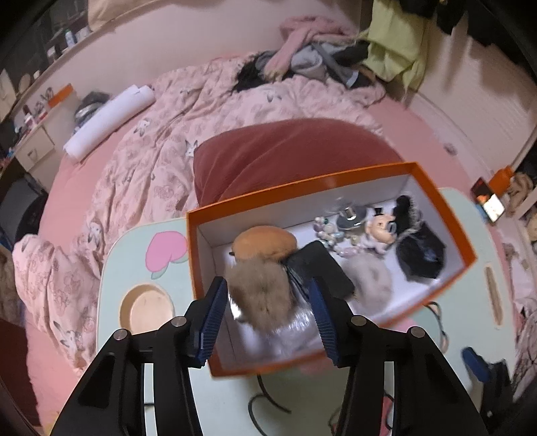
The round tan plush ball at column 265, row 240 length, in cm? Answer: Approximately 5.3 cm.
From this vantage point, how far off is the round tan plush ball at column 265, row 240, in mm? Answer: Approximately 162 mm.
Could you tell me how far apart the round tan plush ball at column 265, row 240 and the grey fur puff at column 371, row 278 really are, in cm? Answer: Approximately 9.4 cm.
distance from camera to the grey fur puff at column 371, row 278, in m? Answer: Approximately 0.153 m.
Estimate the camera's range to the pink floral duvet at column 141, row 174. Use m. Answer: Approximately 0.464 m.
